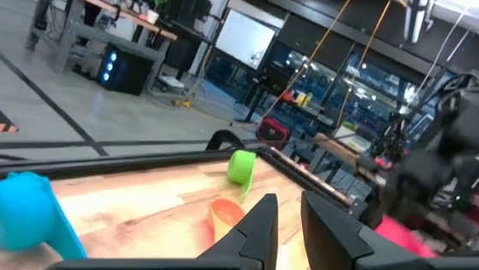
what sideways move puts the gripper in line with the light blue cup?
Left by 20.4 centimeters.

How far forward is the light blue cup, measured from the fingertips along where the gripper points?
9.5 centimeters.

